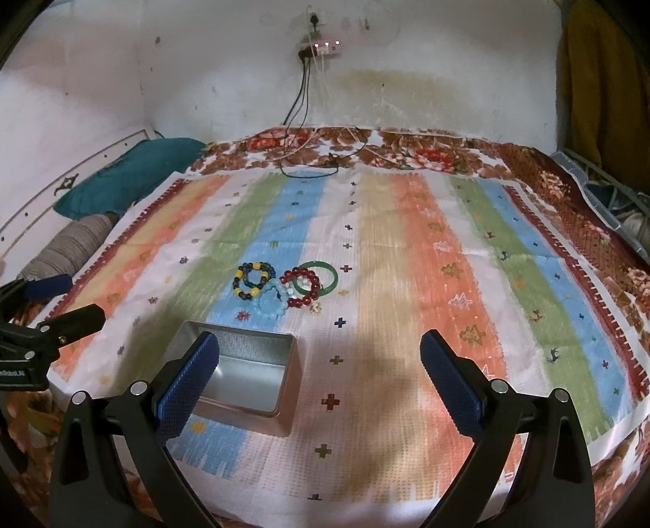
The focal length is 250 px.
(1) The teal pillow near x=127, y=178 further away than the spot at x=327, y=270? (yes/no)
Solution: Yes.
(2) What is the Euclidean distance between the spot at x=327, y=270 and the teal pillow near x=127, y=178?
Solution: 834 mm.
(3) Estimate how far the spot at x=460, y=244 lies from the spot at x=309, y=68 in the physical scene.
Solution: 902 mm.
